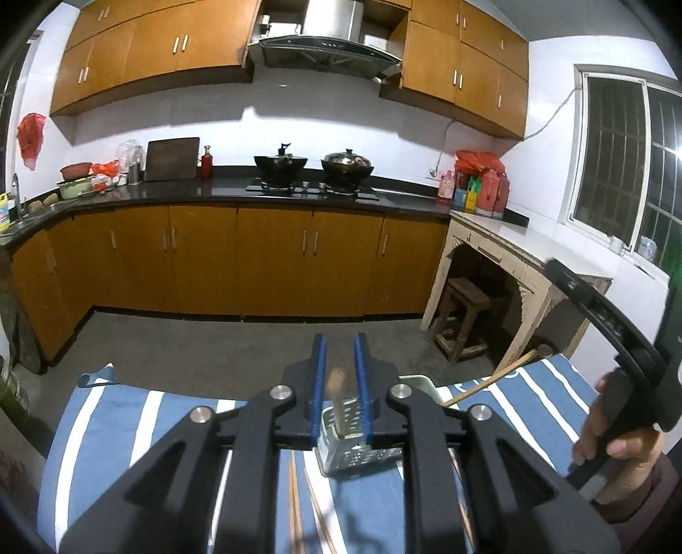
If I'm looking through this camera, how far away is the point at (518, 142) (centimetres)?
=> It's 153.5 centimetres away.
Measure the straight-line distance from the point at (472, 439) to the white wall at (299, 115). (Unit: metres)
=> About 1.858 metres apart.
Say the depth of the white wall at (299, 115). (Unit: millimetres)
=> Roughly 1498 millimetres.
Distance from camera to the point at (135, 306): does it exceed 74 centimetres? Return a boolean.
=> True
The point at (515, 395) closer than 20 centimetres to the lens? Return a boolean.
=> False
